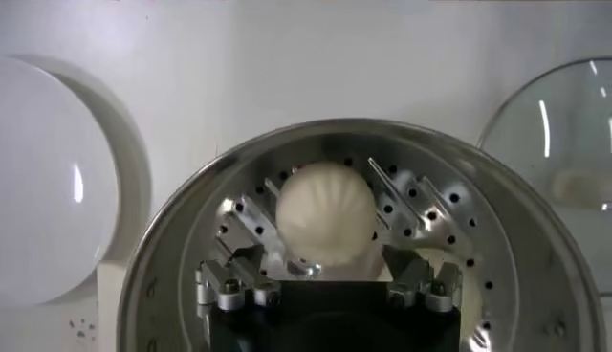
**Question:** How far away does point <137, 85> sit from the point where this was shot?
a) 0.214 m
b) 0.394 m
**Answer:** b

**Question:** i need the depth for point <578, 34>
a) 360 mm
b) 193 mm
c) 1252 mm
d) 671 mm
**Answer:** a

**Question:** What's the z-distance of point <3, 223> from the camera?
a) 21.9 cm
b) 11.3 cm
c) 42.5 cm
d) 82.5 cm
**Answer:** c

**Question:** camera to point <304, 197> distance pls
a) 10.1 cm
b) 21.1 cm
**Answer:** b

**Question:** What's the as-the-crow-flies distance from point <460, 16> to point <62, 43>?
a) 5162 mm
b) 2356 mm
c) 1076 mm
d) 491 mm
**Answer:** d

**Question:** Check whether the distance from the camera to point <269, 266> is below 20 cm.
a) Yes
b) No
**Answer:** b

